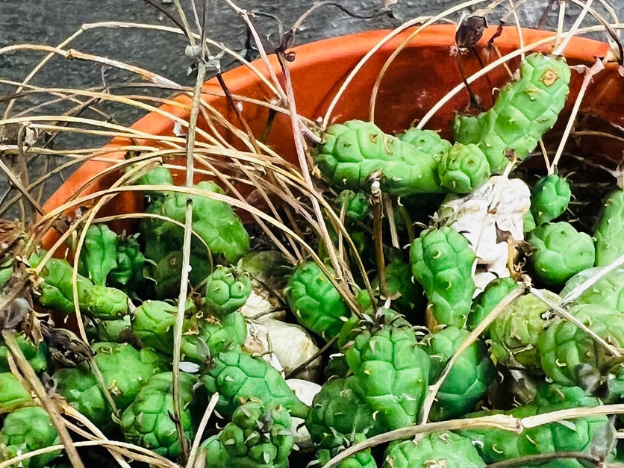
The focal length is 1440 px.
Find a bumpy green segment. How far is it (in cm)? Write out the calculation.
Location: (546, 438)
Endpoints: (484, 458), (607, 419)
Span in the image = sqrt((607 - 484)**2 + (458 - 419)**2) = 129 px
Real span ~ 1.8 cm
Depth = focal length * real span / span in the image = 1440 * 1.8 / 129 = 20.1 cm
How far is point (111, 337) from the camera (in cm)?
22.7
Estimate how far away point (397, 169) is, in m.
0.23
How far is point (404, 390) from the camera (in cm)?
20.0
